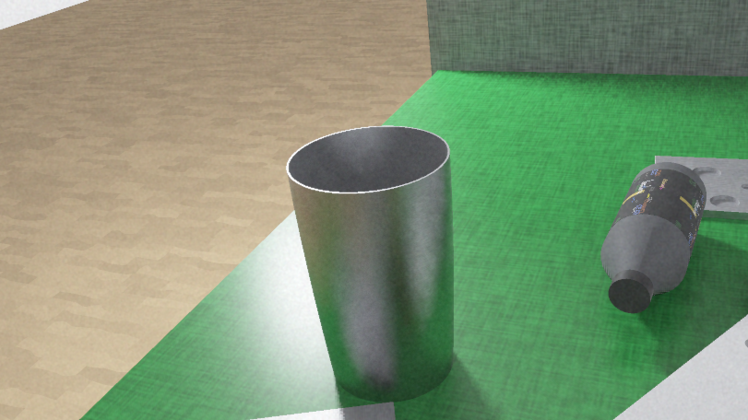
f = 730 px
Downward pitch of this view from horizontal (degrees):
27
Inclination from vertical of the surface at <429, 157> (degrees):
1
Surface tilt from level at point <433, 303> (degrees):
87
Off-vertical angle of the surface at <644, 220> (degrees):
86
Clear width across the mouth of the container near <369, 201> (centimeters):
10.3
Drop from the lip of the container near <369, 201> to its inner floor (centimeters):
16.4
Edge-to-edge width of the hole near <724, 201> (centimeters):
2.6
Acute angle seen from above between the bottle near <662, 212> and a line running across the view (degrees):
62
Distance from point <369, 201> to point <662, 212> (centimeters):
27.1
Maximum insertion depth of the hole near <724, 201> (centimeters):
0.4
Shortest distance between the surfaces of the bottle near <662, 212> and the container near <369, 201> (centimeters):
11.7
